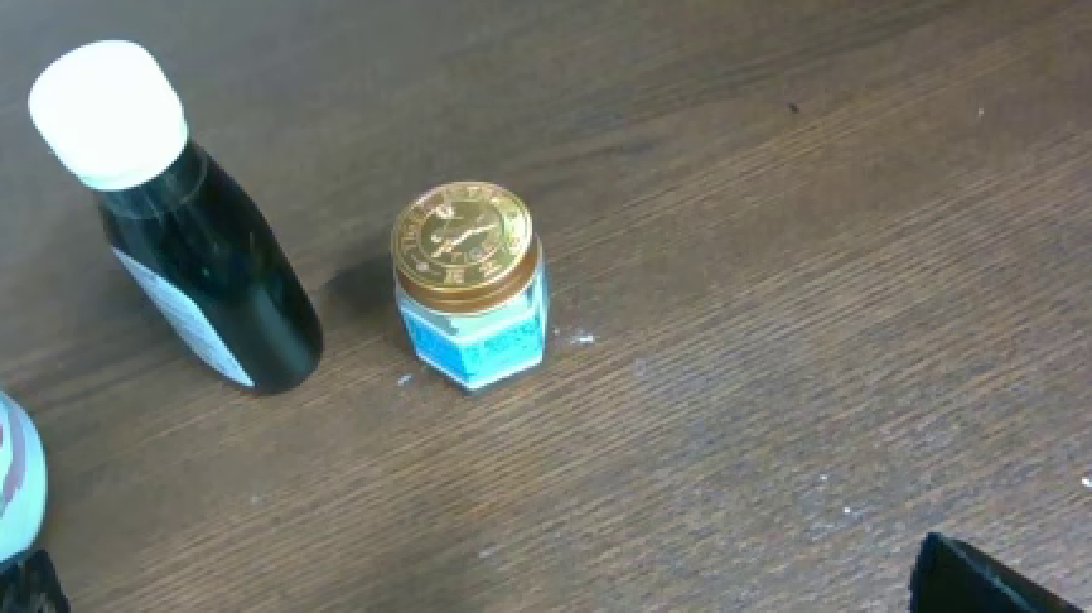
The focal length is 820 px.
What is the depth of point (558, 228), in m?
0.28
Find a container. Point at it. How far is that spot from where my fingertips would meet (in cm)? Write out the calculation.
Where the fingertips would meet: pixel (452, 598), depth ≈ 9.5 cm
Container: pixel (470, 261), depth ≈ 21.4 cm
Forward = object depth − fingertip depth = 21.4 − 9.5 = 11.9 cm
Right of the fingertips ≈ 0.4 cm
Down from the fingertips ≈ -4.4 cm
Distance = √(forward² + right² + down²) = √(11.9² + 0.4² + (-4.4)²) = 12.7 cm
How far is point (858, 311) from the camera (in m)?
0.25
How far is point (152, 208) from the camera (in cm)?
19.3
